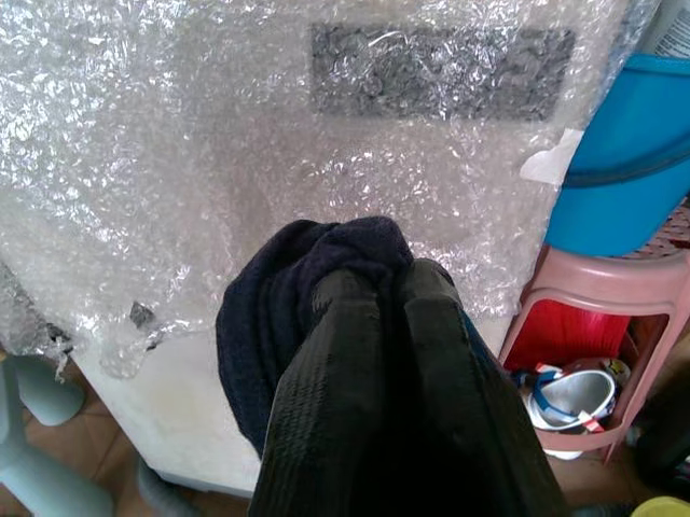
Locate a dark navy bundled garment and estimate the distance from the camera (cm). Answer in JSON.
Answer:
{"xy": [270, 323], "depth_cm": 10.3}

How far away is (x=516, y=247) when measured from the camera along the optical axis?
0.960ft

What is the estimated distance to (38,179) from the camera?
296mm

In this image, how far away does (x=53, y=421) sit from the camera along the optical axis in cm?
86.7

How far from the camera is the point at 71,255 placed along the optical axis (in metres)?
0.328

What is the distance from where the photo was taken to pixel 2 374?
630mm

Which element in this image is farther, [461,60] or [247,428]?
[461,60]

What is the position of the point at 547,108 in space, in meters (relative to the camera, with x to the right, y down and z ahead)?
(0.112, -0.081, 0.246)

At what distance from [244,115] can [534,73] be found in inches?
6.39

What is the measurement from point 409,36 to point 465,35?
0.029m

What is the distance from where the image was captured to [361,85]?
0.794 ft

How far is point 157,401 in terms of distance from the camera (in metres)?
0.555

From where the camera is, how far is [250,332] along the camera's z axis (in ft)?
0.344

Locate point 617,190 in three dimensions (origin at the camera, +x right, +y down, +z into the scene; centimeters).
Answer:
(30.3, -7.0, 49.1)

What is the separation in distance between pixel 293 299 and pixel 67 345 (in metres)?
0.364

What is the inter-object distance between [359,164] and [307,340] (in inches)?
8.26

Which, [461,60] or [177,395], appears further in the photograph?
[177,395]

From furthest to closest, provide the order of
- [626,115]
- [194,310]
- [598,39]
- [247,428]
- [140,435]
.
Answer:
[140,435] → [626,115] → [194,310] → [598,39] → [247,428]
